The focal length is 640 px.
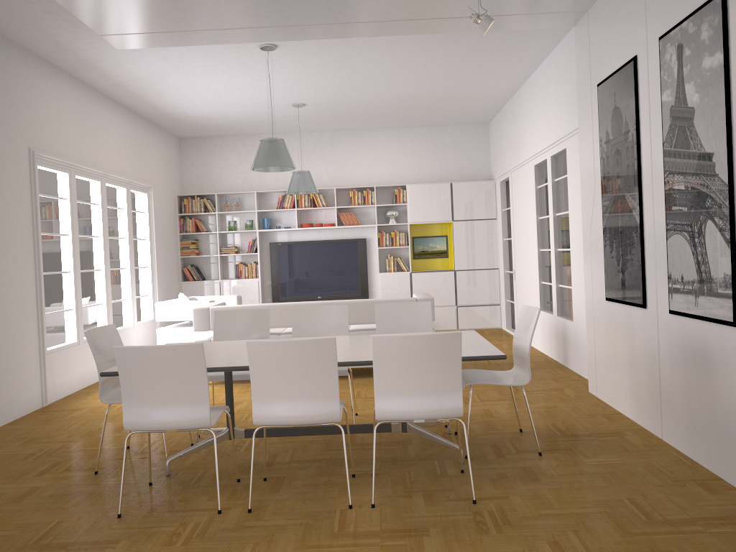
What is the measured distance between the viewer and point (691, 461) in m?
3.89

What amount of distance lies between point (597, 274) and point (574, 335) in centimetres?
144

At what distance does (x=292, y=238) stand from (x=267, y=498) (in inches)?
301

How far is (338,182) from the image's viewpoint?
1105 centimetres

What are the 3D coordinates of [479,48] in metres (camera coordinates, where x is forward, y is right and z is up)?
(6.85, 1.19, 2.30)

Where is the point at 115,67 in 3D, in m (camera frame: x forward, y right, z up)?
(6.95, -2.76, 2.12)

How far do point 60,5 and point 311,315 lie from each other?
3.28 meters

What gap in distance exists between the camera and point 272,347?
3.32m

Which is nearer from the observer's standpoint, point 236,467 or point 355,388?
point 236,467

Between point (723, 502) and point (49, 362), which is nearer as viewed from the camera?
point (723, 502)

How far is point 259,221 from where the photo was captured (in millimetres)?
10875

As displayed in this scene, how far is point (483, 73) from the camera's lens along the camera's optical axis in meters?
7.84

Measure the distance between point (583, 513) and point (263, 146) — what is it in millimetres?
4510

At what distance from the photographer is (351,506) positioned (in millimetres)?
3394

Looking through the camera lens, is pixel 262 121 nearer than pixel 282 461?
No

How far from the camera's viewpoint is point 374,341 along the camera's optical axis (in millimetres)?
3343

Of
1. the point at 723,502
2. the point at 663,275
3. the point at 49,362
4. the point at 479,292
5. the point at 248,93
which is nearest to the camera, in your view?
the point at 723,502

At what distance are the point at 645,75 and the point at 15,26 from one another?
5.25 metres

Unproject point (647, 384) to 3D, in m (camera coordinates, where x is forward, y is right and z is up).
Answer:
(4.54, 1.99, -0.87)

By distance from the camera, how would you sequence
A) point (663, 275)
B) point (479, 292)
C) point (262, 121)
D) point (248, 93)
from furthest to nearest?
point (479, 292) → point (262, 121) → point (248, 93) → point (663, 275)

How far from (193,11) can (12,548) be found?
3901mm

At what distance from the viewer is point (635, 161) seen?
4.53 metres

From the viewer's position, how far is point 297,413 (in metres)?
3.39
